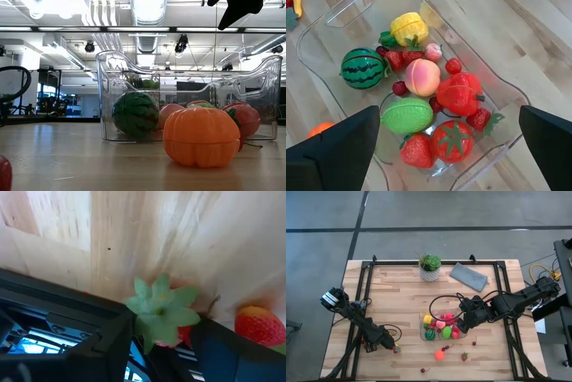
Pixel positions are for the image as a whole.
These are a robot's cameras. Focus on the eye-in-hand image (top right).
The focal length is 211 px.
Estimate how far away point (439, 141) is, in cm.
26.5
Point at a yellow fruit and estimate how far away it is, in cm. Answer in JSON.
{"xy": [409, 27], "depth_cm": 30.8}
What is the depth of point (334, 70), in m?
0.358
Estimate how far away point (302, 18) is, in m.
0.390
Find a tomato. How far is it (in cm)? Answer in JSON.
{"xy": [453, 141], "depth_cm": 26.1}
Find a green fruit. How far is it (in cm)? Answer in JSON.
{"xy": [408, 115], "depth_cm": 27.8}
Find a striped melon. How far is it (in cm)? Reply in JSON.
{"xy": [362, 68], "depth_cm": 29.4}
